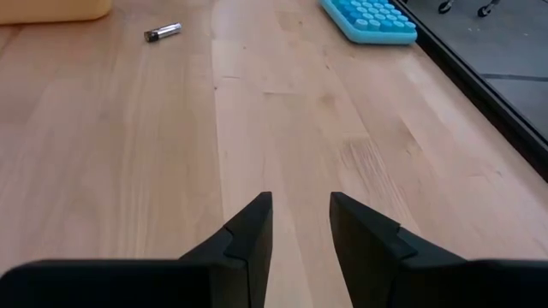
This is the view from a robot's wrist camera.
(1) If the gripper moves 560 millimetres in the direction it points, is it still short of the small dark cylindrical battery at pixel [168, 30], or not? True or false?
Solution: False
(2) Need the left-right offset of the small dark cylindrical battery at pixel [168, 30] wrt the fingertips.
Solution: Left 13.2 centimetres
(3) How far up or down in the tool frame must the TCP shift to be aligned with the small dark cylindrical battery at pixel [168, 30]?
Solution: Up 7.8 centimetres
